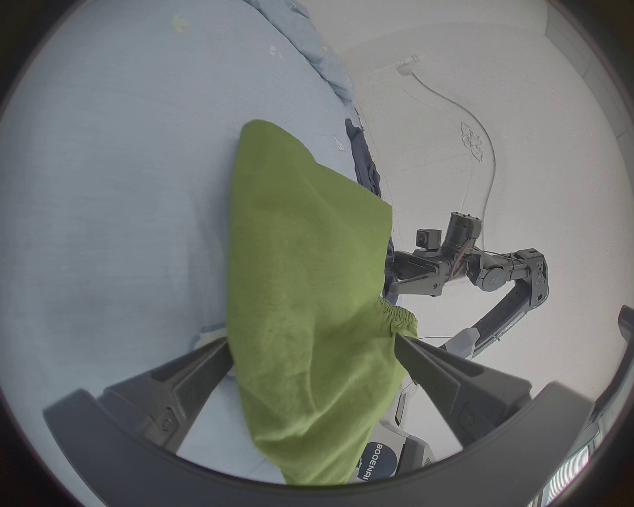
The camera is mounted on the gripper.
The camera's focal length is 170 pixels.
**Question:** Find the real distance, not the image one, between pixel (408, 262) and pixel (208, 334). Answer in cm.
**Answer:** 28.2

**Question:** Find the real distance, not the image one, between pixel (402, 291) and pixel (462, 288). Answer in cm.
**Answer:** 75.9

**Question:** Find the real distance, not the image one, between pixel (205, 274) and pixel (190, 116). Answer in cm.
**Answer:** 10.6

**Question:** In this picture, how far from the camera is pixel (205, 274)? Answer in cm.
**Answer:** 8.2

